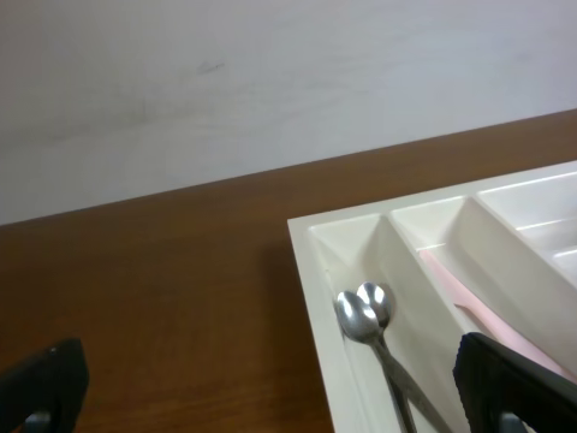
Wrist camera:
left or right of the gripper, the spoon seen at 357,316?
right
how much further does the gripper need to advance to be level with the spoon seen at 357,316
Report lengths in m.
0.170 metres
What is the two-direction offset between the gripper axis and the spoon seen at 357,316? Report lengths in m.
0.066 metres to the right / 0.133 metres down
